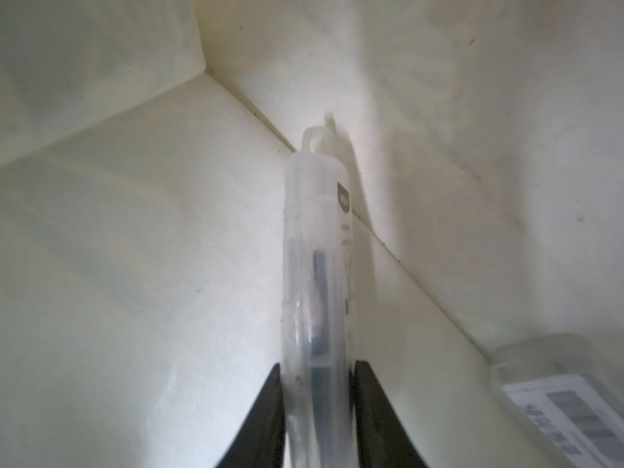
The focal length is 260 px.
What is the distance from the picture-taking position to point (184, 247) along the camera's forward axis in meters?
0.112

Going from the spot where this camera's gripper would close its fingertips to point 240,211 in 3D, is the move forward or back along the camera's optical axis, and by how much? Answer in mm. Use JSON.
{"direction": "forward", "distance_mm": 21}

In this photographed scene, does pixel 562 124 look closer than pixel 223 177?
Yes

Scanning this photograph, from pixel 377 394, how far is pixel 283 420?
30 mm

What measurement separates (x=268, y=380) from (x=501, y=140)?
9.8cm

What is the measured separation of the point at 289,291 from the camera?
85mm

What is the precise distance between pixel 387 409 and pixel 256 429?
35 millimetres

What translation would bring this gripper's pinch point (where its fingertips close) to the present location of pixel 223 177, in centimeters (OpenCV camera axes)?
(-3.9, -7.3, 2.0)

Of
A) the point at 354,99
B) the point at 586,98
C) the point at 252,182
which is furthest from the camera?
the point at 252,182

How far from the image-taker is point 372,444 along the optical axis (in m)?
0.065

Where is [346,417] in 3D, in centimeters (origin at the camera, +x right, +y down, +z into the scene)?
(1.0, 5.1, 7.8)

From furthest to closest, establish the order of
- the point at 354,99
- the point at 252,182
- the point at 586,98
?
the point at 252,182 → the point at 354,99 → the point at 586,98

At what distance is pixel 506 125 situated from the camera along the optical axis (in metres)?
0.074

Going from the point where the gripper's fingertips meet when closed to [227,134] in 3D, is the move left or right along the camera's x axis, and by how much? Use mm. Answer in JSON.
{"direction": "left", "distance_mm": 38}

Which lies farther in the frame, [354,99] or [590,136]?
[354,99]

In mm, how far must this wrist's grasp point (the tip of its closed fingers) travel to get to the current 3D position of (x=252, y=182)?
79

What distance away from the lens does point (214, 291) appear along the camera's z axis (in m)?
0.115

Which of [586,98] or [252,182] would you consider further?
[252,182]

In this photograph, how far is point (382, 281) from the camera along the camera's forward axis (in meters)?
0.134

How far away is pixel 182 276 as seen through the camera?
0.369 ft

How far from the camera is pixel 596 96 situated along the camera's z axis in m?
0.062

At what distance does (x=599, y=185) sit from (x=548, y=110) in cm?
2.4

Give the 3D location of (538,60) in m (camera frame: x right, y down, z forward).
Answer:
(0.056, -0.040, 0.064)

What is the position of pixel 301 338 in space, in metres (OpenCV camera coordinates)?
(-0.003, 0.030, 0.080)

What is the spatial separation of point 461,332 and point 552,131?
102 millimetres

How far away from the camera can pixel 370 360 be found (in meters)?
0.133

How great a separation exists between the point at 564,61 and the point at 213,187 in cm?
11.8
